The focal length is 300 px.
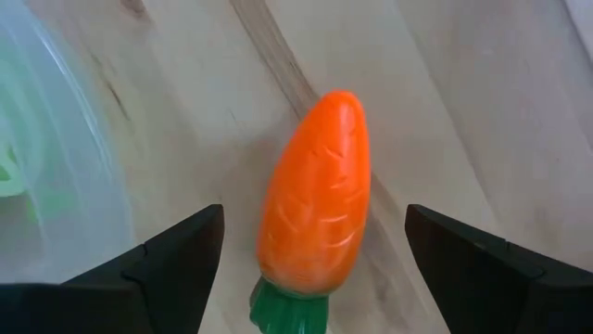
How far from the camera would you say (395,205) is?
13.4cm

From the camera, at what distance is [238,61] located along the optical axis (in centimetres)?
12.8

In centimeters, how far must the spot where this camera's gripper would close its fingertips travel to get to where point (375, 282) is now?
5.5

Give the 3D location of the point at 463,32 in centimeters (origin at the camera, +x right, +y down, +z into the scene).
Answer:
(6.7, -5.3, 12.0)

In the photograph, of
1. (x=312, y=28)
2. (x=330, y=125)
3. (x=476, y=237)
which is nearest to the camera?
(x=476, y=237)

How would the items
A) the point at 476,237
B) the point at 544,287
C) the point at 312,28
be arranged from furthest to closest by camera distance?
the point at 312,28 > the point at 476,237 > the point at 544,287

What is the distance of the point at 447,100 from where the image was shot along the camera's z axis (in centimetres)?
12.5

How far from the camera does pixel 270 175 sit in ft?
0.445

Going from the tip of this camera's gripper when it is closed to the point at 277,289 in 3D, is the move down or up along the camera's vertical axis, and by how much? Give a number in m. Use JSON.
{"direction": "down", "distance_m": 0.025}

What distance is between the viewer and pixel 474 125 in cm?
12.6

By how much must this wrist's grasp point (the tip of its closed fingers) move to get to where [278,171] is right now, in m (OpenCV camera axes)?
(-0.017, -0.017, 0.003)

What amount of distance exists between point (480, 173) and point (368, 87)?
0.061 m

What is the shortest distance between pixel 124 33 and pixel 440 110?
13.8cm

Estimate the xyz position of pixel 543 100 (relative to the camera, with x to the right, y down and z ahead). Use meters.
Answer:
(0.101, -0.026, 0.122)

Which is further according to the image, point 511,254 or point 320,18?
point 320,18

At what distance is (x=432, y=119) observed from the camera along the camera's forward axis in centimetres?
12.6

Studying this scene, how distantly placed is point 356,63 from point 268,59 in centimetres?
3.7

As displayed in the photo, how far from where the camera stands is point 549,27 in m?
0.117

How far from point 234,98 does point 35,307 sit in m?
0.106

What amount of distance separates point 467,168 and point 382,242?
0.049m

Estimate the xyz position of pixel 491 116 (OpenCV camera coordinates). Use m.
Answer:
(0.081, -0.020, 0.124)

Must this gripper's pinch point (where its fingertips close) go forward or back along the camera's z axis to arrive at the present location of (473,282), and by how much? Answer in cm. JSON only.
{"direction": "back", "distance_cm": 3.4}

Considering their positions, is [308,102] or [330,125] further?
[308,102]

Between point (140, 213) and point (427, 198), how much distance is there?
0.434ft

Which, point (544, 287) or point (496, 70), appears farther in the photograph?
point (496, 70)

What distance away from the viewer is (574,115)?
0.122 meters

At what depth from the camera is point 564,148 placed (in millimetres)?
125
